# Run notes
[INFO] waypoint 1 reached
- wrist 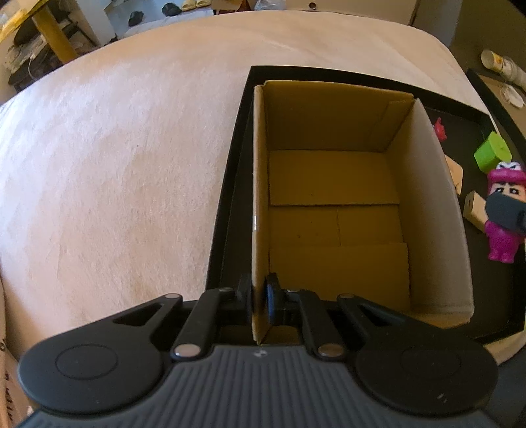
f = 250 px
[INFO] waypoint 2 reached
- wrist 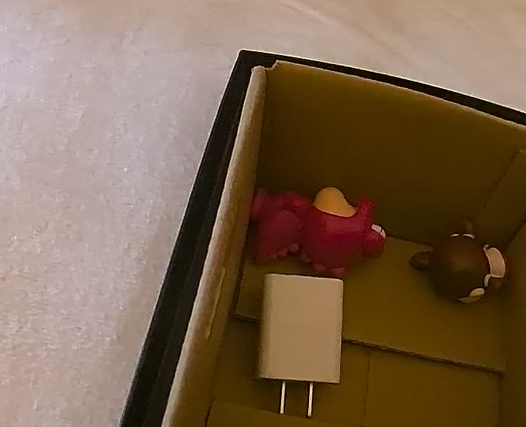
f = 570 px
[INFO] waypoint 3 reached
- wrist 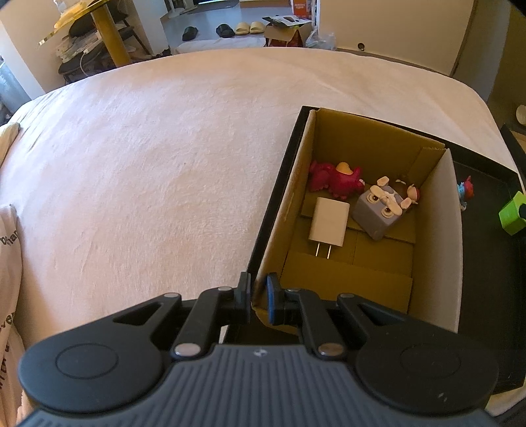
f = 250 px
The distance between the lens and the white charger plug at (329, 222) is 0.23 metres.
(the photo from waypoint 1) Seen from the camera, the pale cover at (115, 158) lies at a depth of 0.28 metres.
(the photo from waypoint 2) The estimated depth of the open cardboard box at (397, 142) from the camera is 0.24 metres.
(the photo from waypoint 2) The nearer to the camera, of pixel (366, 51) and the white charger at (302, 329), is the white charger at (302, 329).
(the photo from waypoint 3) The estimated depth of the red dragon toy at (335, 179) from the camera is 0.25 metres.
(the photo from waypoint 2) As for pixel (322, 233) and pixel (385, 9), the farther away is pixel (385, 9).
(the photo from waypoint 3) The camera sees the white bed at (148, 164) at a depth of 0.33 metres.
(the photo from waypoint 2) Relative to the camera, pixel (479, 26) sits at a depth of 0.44 metres.
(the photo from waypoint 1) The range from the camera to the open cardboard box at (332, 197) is 0.22 metres.
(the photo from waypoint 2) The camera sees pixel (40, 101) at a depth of 0.34 metres.
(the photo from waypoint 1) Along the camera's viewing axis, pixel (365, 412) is 0.04 metres out.
